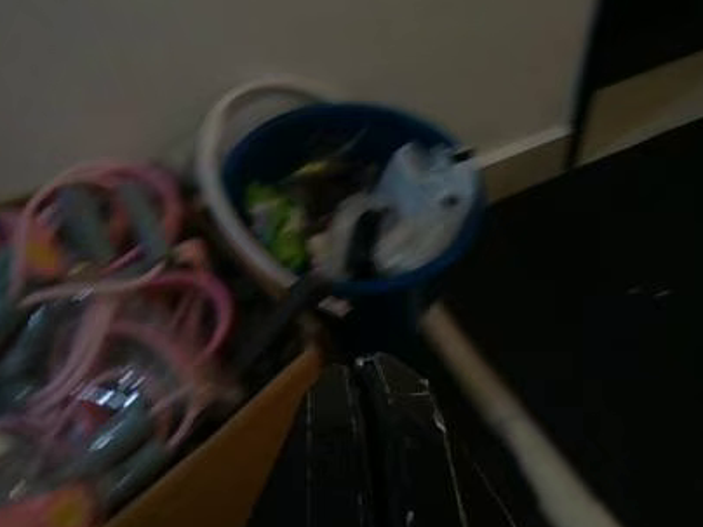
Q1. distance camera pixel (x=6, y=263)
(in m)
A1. 0.636 m

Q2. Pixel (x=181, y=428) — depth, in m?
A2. 0.605 m

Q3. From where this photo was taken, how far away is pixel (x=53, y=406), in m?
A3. 0.623 m

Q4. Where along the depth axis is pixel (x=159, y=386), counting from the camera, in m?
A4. 0.620 m

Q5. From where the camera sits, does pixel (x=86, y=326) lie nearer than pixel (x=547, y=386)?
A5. Yes

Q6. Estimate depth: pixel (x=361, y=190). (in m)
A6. 0.884 m

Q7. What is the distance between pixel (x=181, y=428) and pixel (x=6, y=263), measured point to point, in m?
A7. 0.225 m

